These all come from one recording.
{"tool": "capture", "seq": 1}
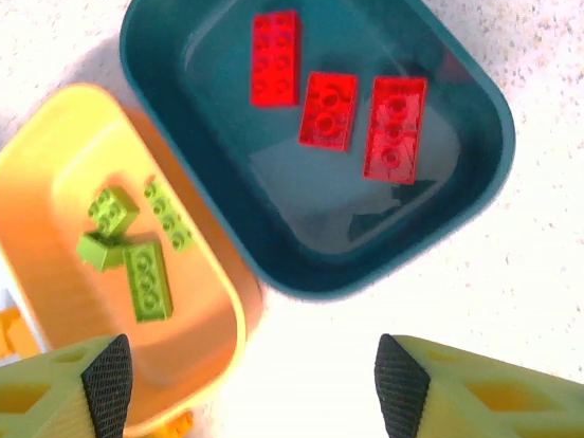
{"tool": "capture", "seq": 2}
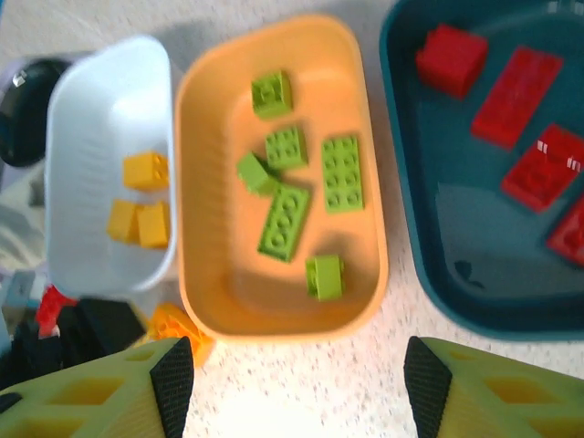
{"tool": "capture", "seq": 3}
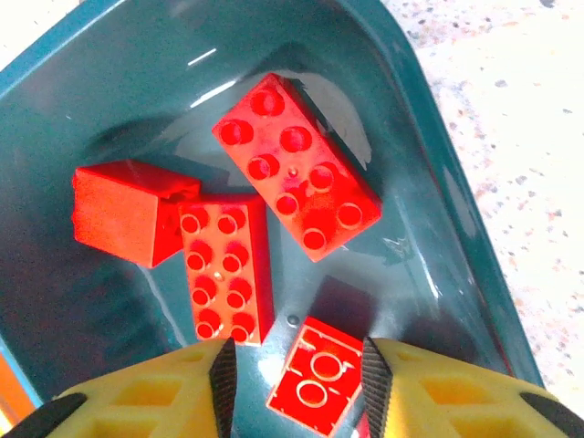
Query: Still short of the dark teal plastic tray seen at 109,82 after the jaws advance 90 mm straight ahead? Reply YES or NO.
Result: NO
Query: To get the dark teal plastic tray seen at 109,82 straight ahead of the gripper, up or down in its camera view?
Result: up
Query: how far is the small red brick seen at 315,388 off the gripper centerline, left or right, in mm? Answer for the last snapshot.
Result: right: 8 mm
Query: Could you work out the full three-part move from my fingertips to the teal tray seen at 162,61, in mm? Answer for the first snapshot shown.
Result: left: 69 mm, up: 28 mm and forward: 270 mm
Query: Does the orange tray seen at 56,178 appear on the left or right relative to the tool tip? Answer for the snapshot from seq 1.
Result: left
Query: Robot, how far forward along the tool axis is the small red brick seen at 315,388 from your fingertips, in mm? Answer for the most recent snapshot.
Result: 36 mm
